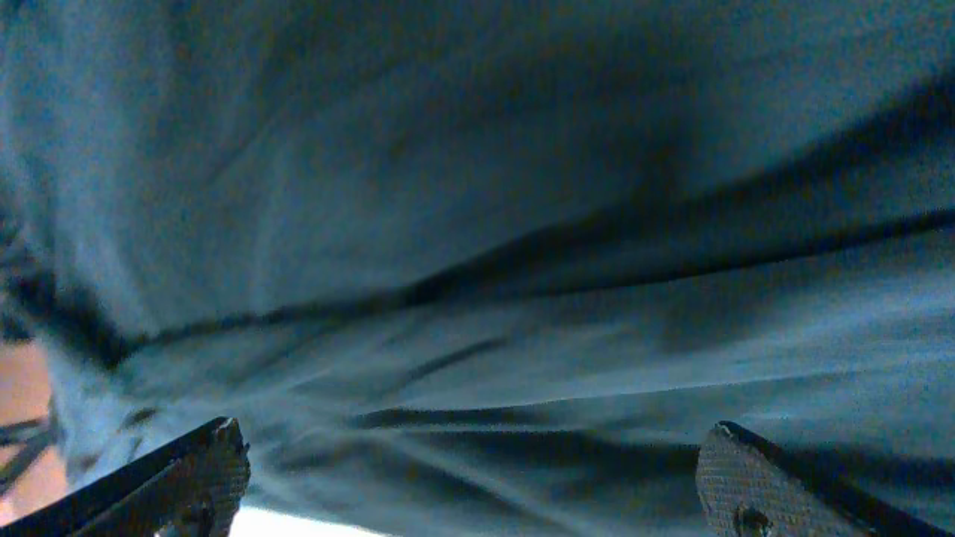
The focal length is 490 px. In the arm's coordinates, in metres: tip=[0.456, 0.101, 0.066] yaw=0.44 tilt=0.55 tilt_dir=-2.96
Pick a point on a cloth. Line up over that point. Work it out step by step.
Cloth: pixel (482, 239)
Spot straight below the gripper: (592, 319)
Error right in the picture ~ -0.041 m
Error up in the picture ~ 0.021 m
Picture right, in the arm's axes = (cos(yaw), sin(yaw)) = (cos(0.44), sin(0.44)) = (0.905, 0.426)
Picture up, in the arm's axes = (-sin(yaw), cos(yaw)) = (-0.426, 0.905)
Move = error right * picture right + error up * picture up = -0.041 * (0.905, 0.426) + 0.021 * (-0.426, 0.905) = (-0.046, 0.002) m
Goal = tip + move = (0.456, 0.101) + (-0.046, 0.002) = (0.410, 0.103) m
Distance to move = sqrt((-0.046)**2 + 0.002**2) = 0.046 m
Lined up to begin with (within 0.02 m)? 0.046 >= 0.02, so no
